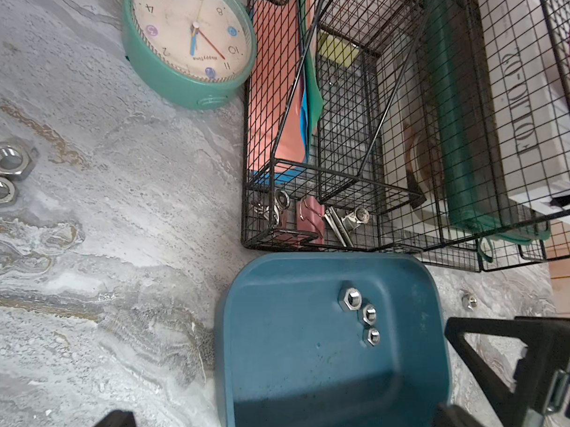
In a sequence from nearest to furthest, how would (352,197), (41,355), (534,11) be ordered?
(41,355) → (534,11) → (352,197)

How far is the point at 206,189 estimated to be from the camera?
30.7 centimetres

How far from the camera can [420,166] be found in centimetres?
35.6

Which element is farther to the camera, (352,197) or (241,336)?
(352,197)

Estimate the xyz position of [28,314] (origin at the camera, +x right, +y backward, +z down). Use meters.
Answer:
(-0.182, -0.219, 0.068)

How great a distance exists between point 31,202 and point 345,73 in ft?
1.250

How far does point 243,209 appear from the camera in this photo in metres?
0.316

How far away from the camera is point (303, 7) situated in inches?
10.23

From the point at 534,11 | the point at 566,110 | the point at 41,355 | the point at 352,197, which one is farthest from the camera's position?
the point at 352,197

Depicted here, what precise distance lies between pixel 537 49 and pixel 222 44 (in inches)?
10.83

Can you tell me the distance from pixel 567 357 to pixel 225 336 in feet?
0.644

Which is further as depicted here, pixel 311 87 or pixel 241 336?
pixel 241 336

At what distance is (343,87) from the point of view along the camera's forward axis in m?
0.437

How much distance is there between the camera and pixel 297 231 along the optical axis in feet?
0.866

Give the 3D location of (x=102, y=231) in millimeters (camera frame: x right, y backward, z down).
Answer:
(-148, -255, 14)

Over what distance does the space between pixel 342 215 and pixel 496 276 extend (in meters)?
0.315

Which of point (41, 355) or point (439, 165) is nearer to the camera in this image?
point (41, 355)

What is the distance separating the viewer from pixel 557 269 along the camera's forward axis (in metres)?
0.625

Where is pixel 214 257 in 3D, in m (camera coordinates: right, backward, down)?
(-0.066, -0.293, 0.040)

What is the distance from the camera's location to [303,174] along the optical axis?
36.0 centimetres

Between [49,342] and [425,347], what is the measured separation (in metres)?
0.341

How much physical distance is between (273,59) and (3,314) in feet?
0.935

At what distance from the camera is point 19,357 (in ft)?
0.688
